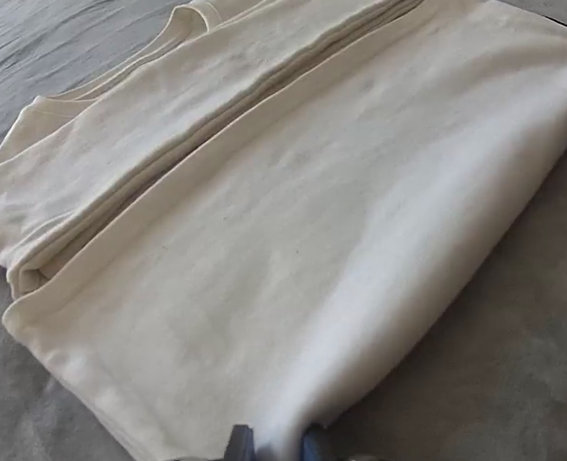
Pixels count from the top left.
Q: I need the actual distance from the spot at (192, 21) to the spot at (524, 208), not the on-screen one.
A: About 30.9 cm, straight-line.
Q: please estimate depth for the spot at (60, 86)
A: 41.3 cm, roughly.
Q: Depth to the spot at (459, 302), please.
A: Depth: 18.8 cm.
